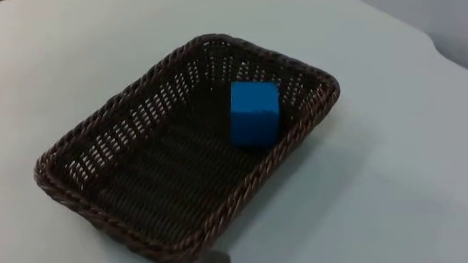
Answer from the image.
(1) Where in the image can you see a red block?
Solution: I can't find the red block in this picture.
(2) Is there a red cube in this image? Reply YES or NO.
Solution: NO
(3) Estimate depth: the basket near (286, 144). Reply in plain English.
Solution: The depth is 0.502 m.
(4) Compute the depth of the large blue block in camera coordinates. Reply in plain English.
Solution: Depth: 0.541 m.
